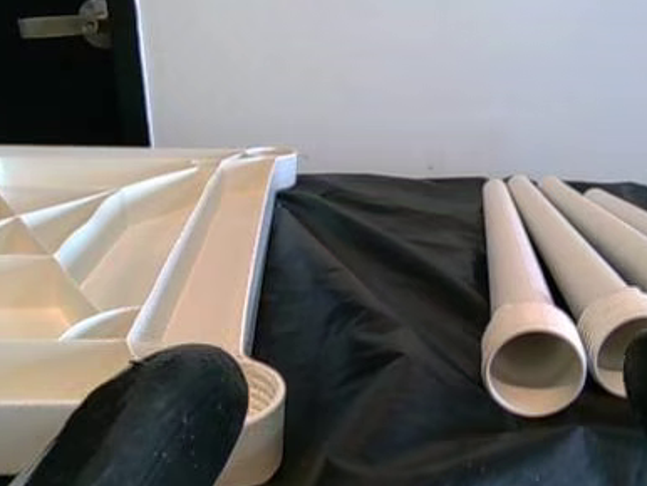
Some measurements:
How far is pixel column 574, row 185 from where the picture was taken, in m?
It's about 0.721 m away.
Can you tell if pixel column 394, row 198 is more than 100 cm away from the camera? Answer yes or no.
No.
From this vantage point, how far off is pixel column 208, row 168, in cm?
The depth is 69.4 cm.
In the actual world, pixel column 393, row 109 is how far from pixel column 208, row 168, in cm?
~25.5 cm
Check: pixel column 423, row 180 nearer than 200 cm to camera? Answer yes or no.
Yes.
